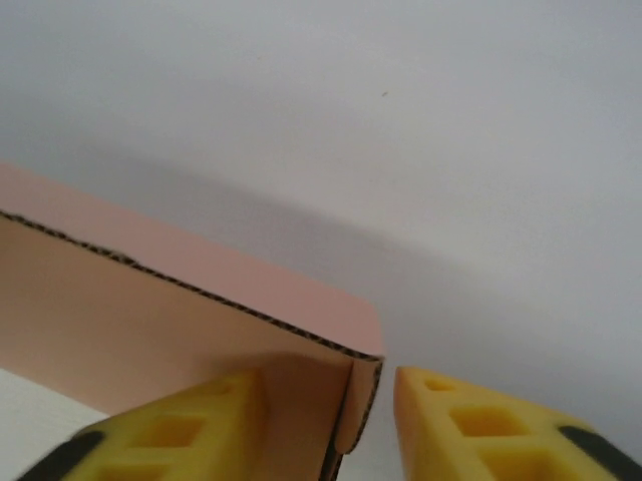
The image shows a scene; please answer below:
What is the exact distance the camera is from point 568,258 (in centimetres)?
23.3

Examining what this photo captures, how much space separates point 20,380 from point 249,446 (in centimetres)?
16.2

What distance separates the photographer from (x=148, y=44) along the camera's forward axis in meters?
0.28

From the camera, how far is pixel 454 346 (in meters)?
0.20

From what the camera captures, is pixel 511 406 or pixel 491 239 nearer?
pixel 511 406

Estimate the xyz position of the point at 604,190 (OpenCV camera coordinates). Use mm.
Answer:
(186, -32, 256)

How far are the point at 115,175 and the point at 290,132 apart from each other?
0.11 meters

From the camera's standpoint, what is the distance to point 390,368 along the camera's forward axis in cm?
19.8

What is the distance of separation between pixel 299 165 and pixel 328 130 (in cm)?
3.4

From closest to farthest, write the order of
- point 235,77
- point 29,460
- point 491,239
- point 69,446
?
point 69,446, point 29,460, point 491,239, point 235,77

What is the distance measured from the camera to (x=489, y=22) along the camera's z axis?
0.32 meters

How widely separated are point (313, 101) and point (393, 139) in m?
0.06

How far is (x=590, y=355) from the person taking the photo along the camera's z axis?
0.21m

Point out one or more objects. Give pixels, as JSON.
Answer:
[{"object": "paper box", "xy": [150, 300]}]

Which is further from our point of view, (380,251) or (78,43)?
(78,43)

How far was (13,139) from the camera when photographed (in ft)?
0.77

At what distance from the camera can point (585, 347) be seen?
0.21 m

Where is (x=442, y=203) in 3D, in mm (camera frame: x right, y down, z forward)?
(74, -22, 241)
